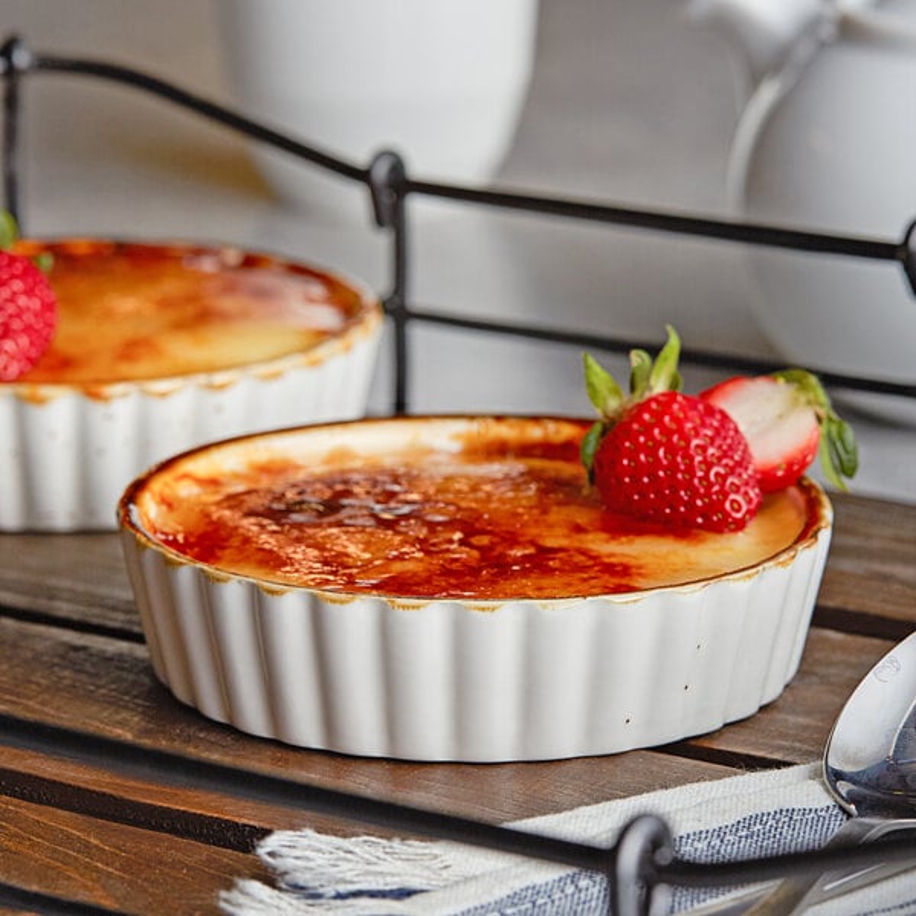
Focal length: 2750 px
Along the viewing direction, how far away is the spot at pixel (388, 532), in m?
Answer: 0.491 metres
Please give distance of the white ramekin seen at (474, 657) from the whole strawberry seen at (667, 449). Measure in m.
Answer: 0.058 metres
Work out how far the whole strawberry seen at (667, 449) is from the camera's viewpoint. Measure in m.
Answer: 0.488 metres
